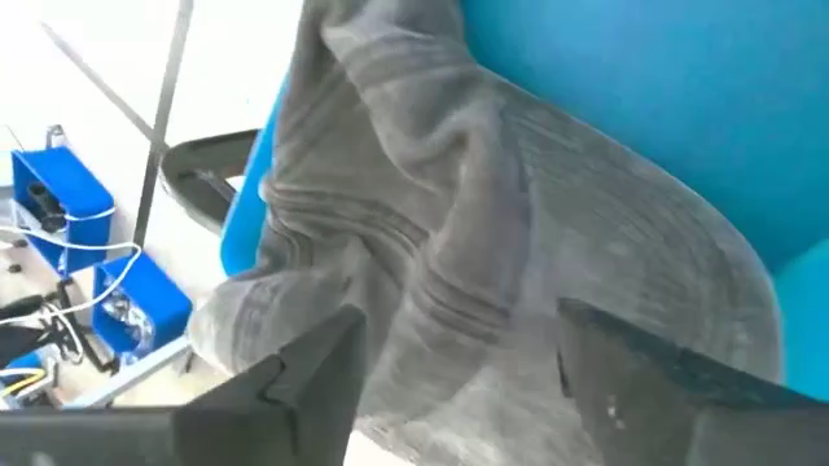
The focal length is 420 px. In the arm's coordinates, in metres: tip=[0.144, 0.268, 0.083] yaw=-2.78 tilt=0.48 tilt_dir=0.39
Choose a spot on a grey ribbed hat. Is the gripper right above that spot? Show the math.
Grey ribbed hat: at (518, 246)
Going straight down, the gripper lands at: (480, 282)
Error right in the image ≈ 0.008 m
Error up in the image ≈ 0.010 m
Image right, in the arm's axes = (cos(yaw), sin(yaw)) = (cos(-2.78), sin(-2.78)) = (-0.935, -0.354)
Image up, in the arm's axes = (-sin(yaw), cos(yaw)) = (0.354, -0.935)
Move = error right × image right + error up × image up = 0.008 × (-0.935, -0.354) + 0.010 × (0.354, -0.935) = (-0.004, -0.012) m
Target = tip + move = (0.144, 0.268) + (-0.004, -0.012) = (0.140, 0.256) m
Distance to move = √((-0.004)² + (-0.012)²) = 0.013 m
Lined up (within 0.02 m)? 0.013 < 0.02, so yes
